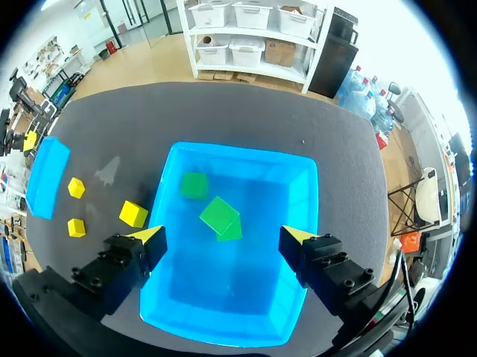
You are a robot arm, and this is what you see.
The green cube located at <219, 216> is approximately 0.028 meters in width.
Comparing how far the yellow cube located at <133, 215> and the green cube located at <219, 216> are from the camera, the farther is the yellow cube.
